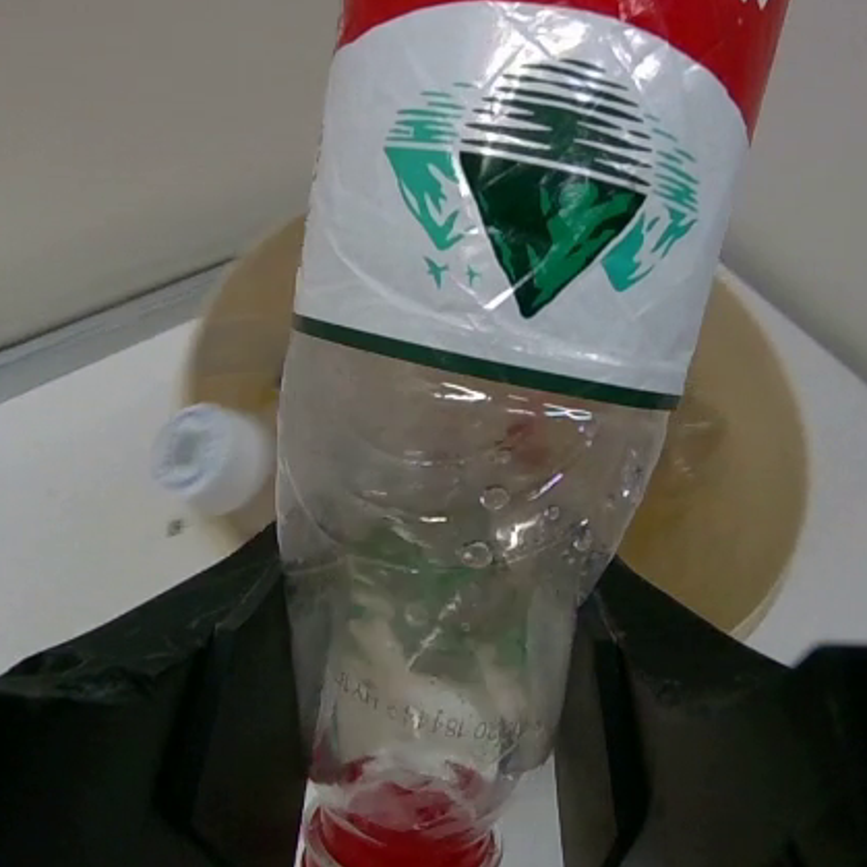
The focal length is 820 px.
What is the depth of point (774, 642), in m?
0.53
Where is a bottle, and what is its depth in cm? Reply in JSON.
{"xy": [545, 92], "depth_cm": 8.0}
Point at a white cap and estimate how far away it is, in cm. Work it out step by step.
Pixel: (214, 456)
Endpoints: (168, 424), (260, 487)
Apparent span = sqrt((260 - 168)**2 + (487 - 424)**2) = 112 px
True span ~ 3.3 cm
Distance from the camera = focal length * true span / apparent span = 820 * 3.3 / 112 = 24.2 cm
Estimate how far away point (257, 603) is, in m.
0.09
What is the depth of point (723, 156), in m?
0.09
